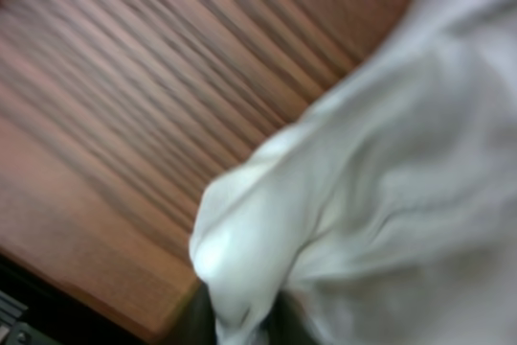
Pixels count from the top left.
What direction, left or right, puts the gripper in line with the fabric at x=376, y=216?
Right, I think.

Need the vertical delta between the gripper's pointing axis and the fabric at x=376, y=216 in gripper coordinates. Measure in centimeters.
Go 1.2 centimeters up.

Please report the distance between the lens and the fabric at x=376, y=216. Measure in centimeters.
Depth: 10.7 centimeters.

